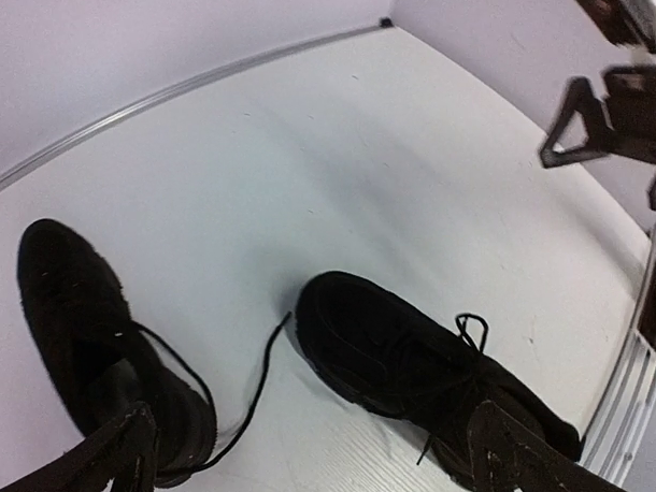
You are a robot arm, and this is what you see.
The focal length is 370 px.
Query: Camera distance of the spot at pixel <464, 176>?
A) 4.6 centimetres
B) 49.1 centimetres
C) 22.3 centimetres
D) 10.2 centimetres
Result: B
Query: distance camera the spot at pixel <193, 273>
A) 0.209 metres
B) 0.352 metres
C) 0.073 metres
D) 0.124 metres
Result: B
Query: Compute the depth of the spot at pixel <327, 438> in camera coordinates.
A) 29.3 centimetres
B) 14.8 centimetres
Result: A
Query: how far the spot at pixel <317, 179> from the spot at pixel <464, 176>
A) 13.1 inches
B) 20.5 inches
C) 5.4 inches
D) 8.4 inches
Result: D
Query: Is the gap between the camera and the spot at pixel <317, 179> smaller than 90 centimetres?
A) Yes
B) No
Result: A
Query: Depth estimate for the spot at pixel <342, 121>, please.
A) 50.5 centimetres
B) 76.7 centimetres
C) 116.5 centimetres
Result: A
